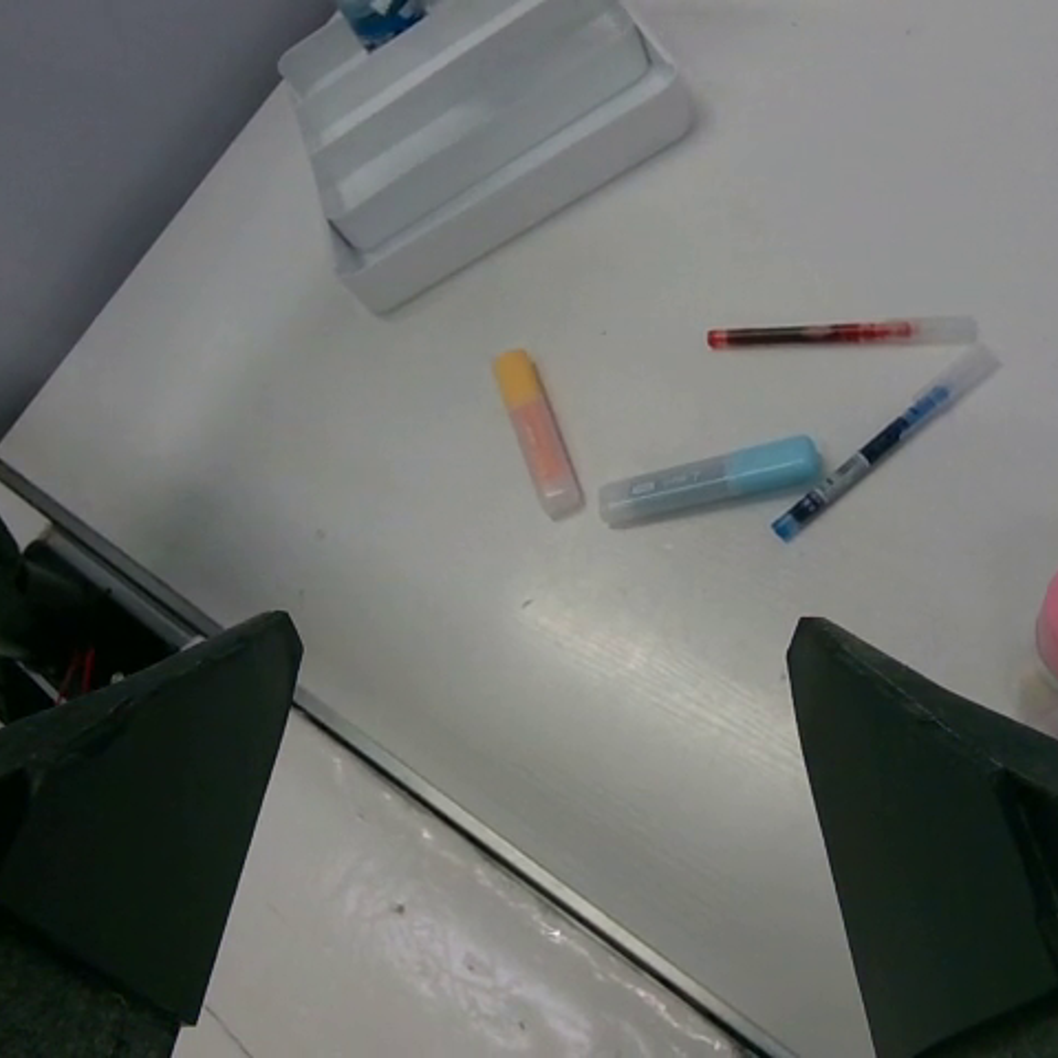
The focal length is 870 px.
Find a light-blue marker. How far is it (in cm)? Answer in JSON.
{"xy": [785, 463], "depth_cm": 43.8}
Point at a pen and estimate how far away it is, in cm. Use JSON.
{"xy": [977, 364], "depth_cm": 43.9}
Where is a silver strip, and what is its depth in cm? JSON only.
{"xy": [139, 594], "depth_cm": 59.4}
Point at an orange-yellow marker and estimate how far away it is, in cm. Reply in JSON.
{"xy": [536, 428], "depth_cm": 51.3}
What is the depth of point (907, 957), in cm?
9.7
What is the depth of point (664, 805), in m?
0.405
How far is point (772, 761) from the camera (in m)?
0.395
